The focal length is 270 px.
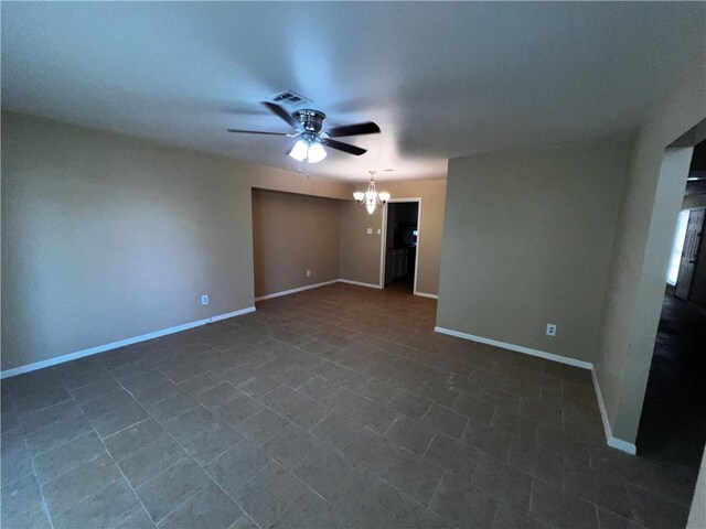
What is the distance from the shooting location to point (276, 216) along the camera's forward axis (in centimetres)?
526

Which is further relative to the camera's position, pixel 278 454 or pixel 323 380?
pixel 323 380

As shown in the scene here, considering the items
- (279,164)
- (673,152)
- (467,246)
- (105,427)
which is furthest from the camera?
(279,164)

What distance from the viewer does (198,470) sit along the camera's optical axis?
63.8 inches

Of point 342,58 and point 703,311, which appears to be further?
point 703,311

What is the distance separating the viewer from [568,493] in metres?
1.52

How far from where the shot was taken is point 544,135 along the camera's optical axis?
2529mm

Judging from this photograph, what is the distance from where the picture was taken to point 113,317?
10.0ft

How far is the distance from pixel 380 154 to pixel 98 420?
3664 mm

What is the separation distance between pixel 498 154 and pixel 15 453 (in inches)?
190

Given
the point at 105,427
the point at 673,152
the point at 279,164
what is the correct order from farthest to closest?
1. the point at 279,164
2. the point at 105,427
3. the point at 673,152

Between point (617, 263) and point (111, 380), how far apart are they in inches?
187

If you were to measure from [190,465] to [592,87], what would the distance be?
339 cm

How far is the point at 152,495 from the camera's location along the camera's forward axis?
4.79 ft

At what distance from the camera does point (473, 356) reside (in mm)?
3111

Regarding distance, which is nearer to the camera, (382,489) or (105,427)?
(382,489)

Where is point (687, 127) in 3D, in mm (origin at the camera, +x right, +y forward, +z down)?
(1727, 1381, -708)

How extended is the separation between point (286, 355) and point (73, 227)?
2.54 metres

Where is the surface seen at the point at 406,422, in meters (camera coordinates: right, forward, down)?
(0.41, 2.05, 1.22)

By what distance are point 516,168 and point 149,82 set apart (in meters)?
3.49

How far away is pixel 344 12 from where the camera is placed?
1127mm

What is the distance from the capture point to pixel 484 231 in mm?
3352

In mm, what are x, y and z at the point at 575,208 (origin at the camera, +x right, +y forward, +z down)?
(2355, 2836, -590)
